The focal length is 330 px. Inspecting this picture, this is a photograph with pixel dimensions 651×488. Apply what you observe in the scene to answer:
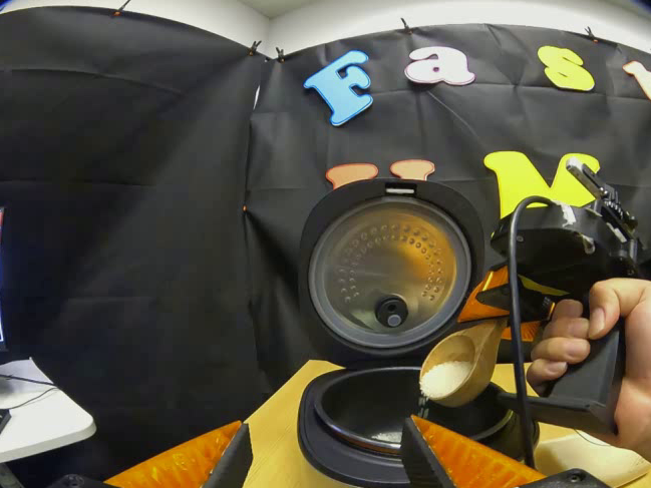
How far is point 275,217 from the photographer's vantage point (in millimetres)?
924

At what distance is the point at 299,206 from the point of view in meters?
0.917

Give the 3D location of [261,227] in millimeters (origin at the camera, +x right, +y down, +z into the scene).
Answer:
(-191, -57, 936)

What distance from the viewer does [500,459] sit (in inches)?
3.03

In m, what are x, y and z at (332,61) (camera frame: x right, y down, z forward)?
(0.021, -0.770, 0.991)

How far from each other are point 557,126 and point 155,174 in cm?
111.6

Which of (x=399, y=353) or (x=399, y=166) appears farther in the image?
(x=399, y=166)

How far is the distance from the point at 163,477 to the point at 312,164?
37.57 inches

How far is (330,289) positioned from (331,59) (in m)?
1.058

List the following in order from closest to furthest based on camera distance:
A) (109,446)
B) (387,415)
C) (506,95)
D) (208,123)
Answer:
1. (387,415)
2. (109,446)
3. (506,95)
4. (208,123)

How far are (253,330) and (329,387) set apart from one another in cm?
67.6

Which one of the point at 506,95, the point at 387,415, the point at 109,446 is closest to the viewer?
the point at 387,415

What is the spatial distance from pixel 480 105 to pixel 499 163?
0.218m

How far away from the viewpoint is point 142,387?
0.671m

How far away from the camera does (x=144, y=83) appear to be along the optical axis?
28.40 inches

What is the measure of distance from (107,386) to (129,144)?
732 mm

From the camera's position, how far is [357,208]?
330 millimetres

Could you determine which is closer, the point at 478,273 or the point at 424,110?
the point at 478,273

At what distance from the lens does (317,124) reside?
0.982 metres

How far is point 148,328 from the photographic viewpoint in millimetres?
722

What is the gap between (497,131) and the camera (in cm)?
74.0

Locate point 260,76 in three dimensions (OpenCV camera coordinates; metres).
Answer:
(-0.256, -0.771, 1.091)

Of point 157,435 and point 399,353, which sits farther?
point 157,435
